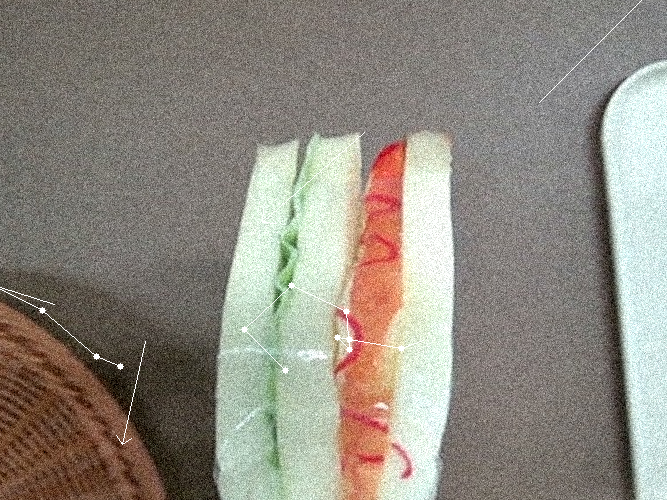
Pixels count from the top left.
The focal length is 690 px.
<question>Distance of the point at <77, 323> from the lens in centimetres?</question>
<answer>38.5</answer>
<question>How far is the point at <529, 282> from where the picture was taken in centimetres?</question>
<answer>36.0</answer>
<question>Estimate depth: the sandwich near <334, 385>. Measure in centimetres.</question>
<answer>13.1</answer>
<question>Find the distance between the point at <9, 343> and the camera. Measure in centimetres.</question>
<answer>32.4</answer>
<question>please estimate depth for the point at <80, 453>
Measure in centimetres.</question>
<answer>36.9</answer>
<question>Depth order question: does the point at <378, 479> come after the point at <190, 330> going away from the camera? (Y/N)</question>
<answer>N.</answer>
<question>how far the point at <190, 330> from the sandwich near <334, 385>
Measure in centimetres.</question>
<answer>25.9</answer>
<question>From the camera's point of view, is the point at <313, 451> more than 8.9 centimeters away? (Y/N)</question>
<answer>Y.</answer>
